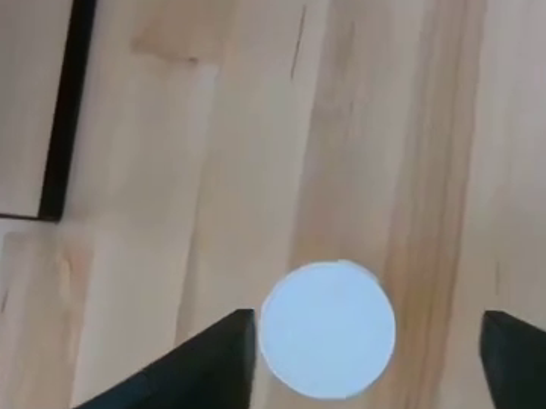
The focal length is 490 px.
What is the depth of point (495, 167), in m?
0.228
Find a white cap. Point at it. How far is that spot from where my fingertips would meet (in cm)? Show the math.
Where the fingertips would meet: at (371, 331), depth ≈ 11.0 cm
White cap: at (326, 329), depth ≈ 16.2 cm
Forward = object depth - fingertip depth = 16.2 - 11.0 = 5.2 cm
Right of the fingertips ≈ -1.0 cm
Down from the fingertips ≈ 0.9 cm
Total distance = √(forward² + right² + down²) = √(5.2² + (-1.0)² + 0.9²) = 5.4 cm
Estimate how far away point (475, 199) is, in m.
0.228
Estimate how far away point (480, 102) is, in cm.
22.8
